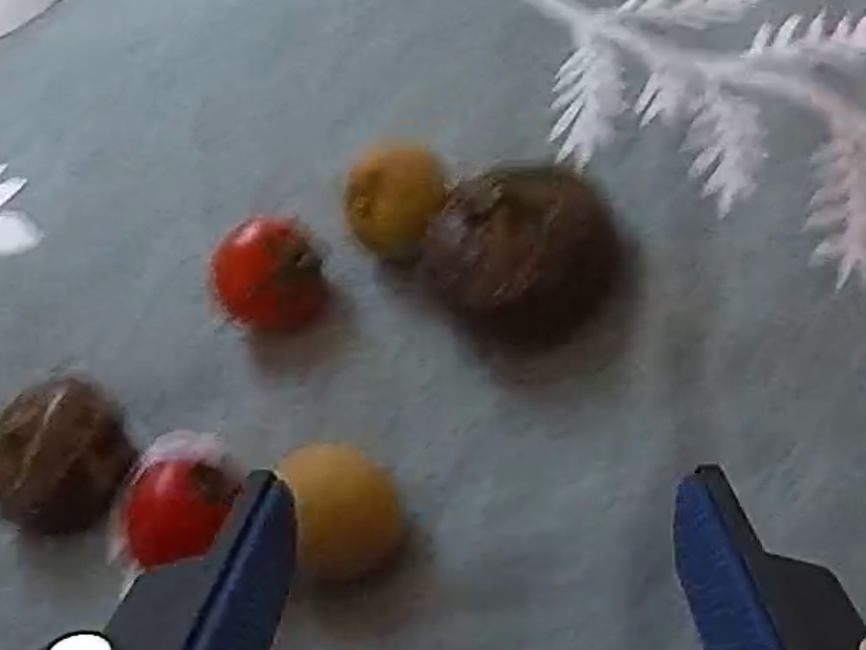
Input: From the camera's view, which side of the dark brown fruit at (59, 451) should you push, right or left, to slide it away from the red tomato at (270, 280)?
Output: Right
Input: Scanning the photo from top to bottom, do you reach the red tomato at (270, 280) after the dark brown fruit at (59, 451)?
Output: No
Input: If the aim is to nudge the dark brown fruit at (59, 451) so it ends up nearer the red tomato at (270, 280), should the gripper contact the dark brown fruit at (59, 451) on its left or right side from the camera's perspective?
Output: Left
